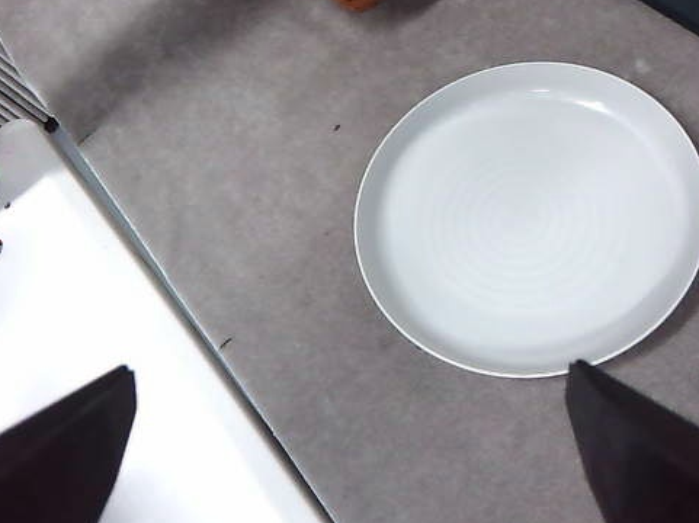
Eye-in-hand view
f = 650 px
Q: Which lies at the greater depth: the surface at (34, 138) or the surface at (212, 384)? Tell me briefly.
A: The surface at (34, 138), I'd say.
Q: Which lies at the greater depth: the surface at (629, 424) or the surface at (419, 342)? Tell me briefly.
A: The surface at (419, 342), I'd say.
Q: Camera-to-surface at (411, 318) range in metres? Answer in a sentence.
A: It's about 0.366 m away.
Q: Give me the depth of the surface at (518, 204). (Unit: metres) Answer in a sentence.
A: I'd estimate 0.371 m.
